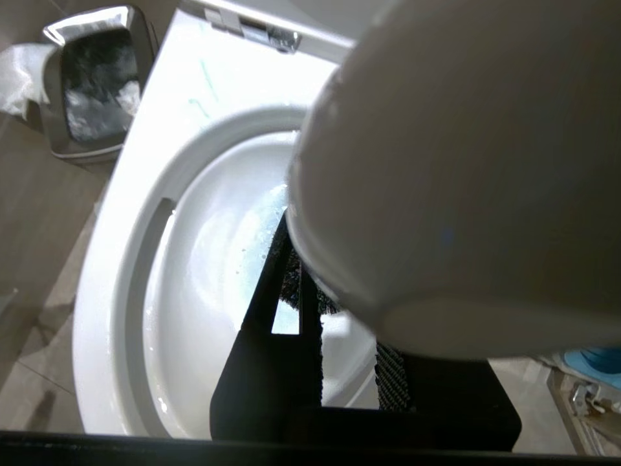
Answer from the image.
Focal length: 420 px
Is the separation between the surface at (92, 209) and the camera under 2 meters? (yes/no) Yes
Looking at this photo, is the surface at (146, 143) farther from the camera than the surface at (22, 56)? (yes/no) No
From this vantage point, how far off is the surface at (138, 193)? 0.428 meters
